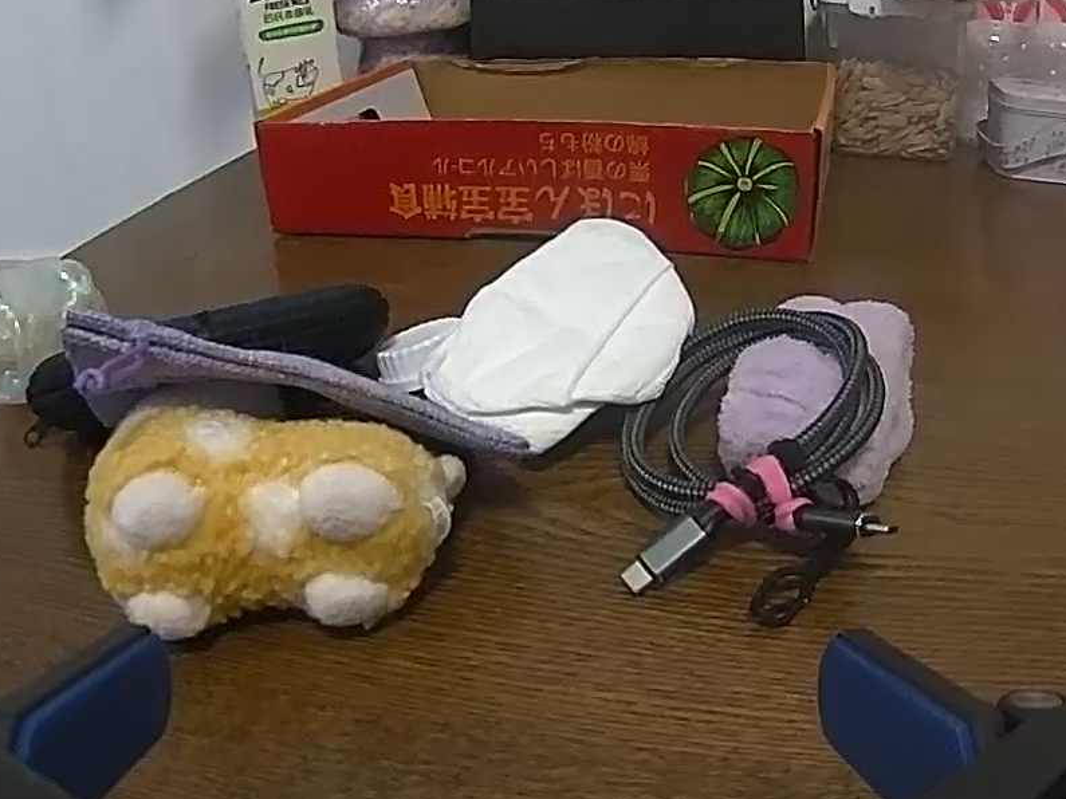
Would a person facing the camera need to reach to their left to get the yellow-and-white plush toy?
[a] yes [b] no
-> b
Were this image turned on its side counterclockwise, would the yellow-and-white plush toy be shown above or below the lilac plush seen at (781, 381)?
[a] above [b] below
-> b
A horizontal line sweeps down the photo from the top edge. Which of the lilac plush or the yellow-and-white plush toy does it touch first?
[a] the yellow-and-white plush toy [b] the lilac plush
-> b
